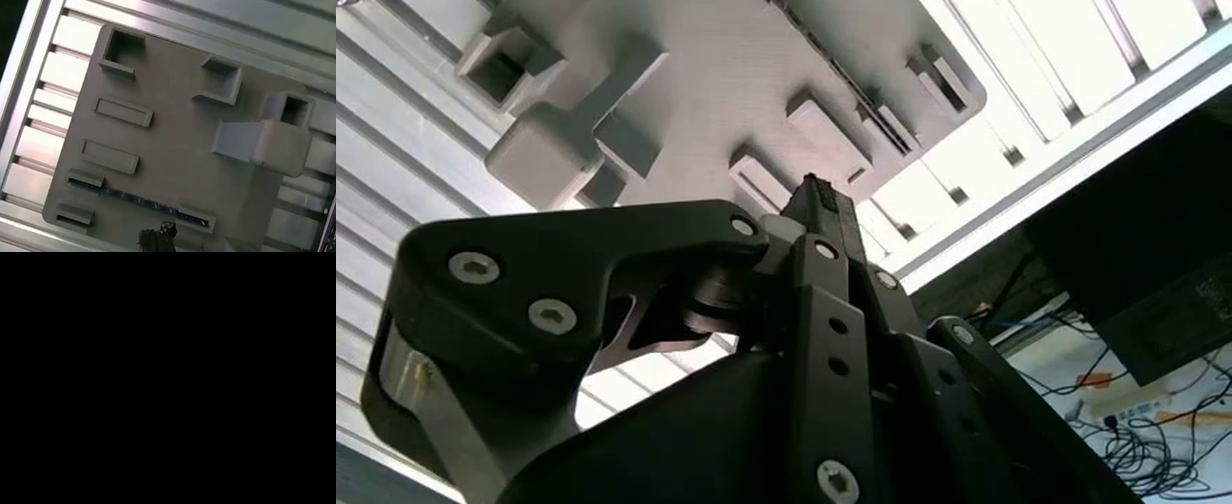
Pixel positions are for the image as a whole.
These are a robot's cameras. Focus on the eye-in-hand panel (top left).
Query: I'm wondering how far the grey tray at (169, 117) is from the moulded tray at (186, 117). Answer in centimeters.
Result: 1.7 cm
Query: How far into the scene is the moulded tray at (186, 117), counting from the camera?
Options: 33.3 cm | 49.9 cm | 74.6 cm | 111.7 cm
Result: 33.3 cm
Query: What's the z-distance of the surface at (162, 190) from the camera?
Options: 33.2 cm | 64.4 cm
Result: 33.2 cm
